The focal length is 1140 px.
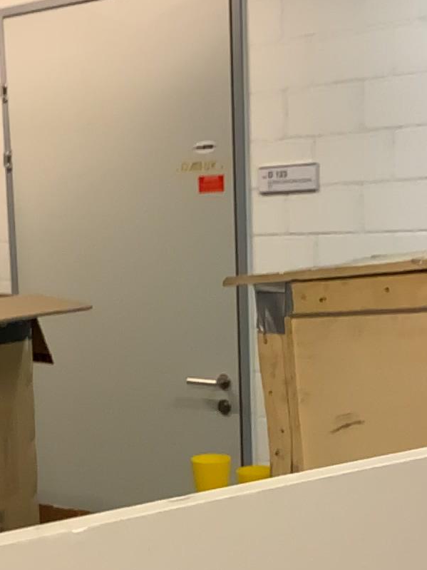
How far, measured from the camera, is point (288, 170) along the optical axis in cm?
359

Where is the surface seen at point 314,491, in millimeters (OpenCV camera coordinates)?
(73, 149, 821)

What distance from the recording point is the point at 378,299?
1.63 meters

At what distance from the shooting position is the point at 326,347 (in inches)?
65.8

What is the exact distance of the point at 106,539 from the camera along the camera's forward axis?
2.40ft

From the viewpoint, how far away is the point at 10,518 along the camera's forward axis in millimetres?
2062

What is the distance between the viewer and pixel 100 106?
4.04 m

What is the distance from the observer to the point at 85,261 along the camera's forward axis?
162 inches

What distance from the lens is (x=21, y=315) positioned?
2174mm

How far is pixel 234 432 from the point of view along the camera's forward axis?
359cm

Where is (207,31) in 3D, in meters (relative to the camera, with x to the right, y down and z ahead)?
(-0.02, -0.81, 3.74)
